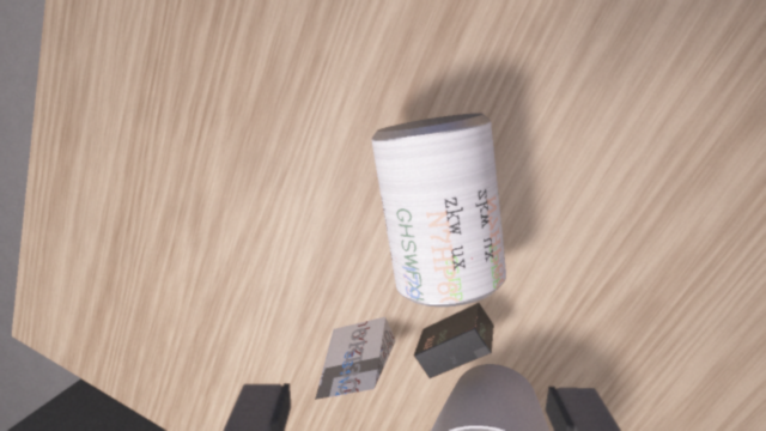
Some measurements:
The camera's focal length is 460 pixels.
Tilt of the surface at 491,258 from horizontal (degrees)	57
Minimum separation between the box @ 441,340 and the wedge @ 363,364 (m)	0.027
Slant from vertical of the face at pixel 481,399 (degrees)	9
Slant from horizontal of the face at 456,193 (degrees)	26
